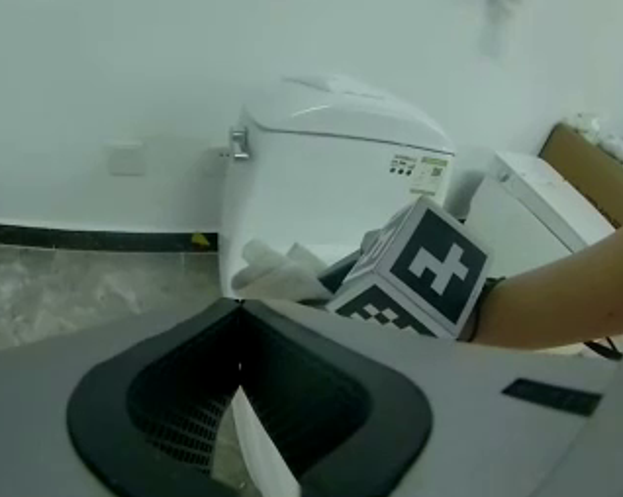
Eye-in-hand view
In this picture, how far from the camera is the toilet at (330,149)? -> 0.445 m
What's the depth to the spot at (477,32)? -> 0.730 m
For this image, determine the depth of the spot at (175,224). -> 0.857 m
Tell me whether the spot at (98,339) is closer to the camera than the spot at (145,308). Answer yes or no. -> yes
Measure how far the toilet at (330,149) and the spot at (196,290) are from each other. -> 0.659 m
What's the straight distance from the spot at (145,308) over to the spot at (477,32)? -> 1.299 m
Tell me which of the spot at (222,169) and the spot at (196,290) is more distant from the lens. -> the spot at (196,290)
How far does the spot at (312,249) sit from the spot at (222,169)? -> 0.396 m
